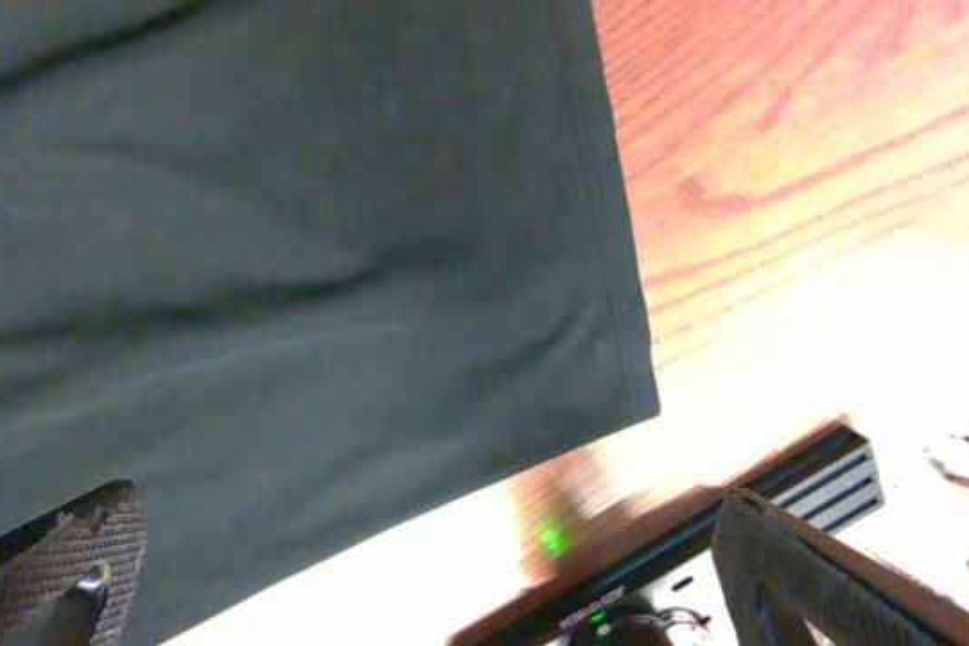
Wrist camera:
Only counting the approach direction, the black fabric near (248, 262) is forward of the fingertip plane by 176 mm.
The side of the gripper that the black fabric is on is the left.
